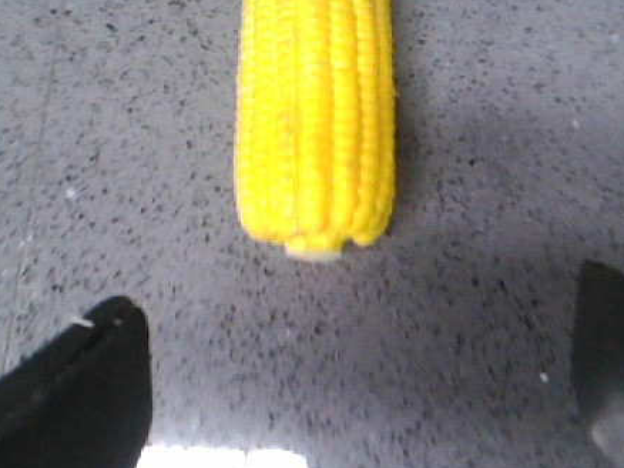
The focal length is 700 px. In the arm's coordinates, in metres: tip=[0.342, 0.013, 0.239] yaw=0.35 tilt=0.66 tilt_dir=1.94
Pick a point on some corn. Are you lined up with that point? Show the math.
Corn: pixel (315, 141)
Going straight down, the gripper lands at: (375, 357)
Gap right in the image ≈ -0.016 m
Gap up in the image ≈ 0.059 m
Image right, in the arm's axes = (cos(yaw), sin(yaw)) = (cos(0.35), sin(0.35)) = (0.939, 0.343)
Image up, in the arm's axes = (-sin(yaw), cos(yaw)) = (-0.343, 0.939)
Move = gap right · image right + gap up · image up = -0.016 · (0.939, 0.343) + 0.059 · (-0.343, 0.939) = (-0.035, 0.050) m
Target = tip + move = (0.342, 0.013) + (-0.035, 0.050) = (0.307, 0.063) m
Distance to move = √((-0.035)² + 0.050²) = 0.061 m
Lined up (within 0.02 m)? 0.061 ≥ 0.02, so no
